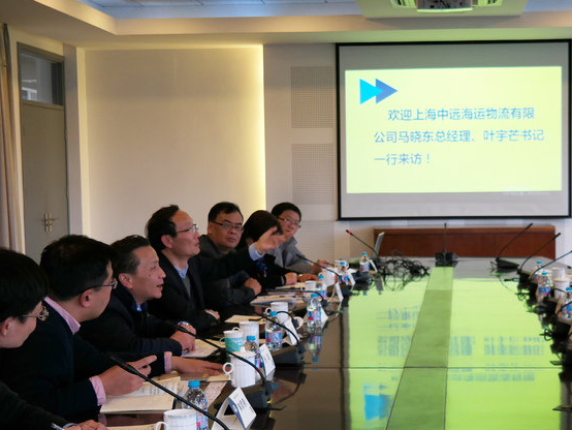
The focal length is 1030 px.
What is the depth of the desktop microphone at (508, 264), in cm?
780.0
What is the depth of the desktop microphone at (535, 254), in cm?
647.1
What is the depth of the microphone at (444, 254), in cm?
835.0
